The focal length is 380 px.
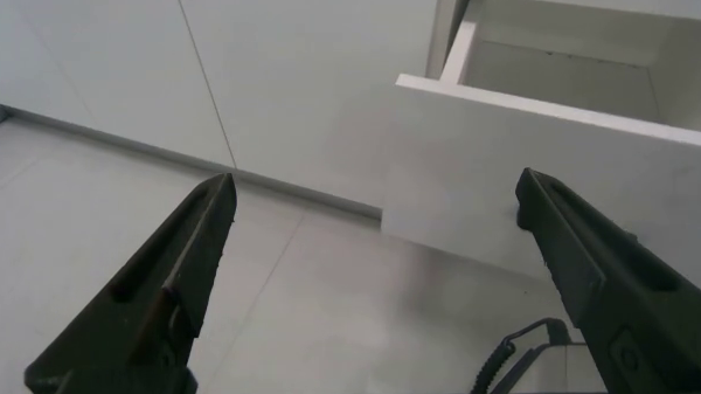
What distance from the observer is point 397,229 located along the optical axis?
38.8 centimetres

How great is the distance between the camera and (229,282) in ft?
2.423

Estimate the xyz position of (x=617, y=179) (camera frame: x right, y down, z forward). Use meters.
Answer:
(0.184, -0.012, 0.264)

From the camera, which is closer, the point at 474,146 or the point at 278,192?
the point at 474,146

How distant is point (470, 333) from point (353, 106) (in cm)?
43.2

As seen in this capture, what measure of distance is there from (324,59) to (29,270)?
28.77 inches

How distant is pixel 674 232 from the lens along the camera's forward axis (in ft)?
0.911

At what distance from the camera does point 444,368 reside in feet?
2.056

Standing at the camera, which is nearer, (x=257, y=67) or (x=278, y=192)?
(x=257, y=67)

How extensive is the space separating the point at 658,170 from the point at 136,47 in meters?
0.695

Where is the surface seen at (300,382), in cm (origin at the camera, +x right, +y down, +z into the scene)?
(-8.2, 30.1, 61.8)

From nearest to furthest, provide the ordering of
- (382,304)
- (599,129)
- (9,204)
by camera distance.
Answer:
1. (599,129)
2. (382,304)
3. (9,204)

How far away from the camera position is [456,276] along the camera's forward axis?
2.387ft

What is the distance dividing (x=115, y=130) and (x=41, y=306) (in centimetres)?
36.9

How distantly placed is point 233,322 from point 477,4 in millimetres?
620

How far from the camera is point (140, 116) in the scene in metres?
0.739

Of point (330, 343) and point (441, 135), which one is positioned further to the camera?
point (330, 343)

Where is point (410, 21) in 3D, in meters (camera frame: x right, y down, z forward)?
(0.067, -0.199, 0.439)

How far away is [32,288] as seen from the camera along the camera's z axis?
0.730 m

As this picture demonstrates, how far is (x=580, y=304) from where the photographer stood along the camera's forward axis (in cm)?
9.8

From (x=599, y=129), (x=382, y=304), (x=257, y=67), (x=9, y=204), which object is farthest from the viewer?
(x=9, y=204)

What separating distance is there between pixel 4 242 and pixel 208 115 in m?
0.553

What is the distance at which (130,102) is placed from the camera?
0.721m
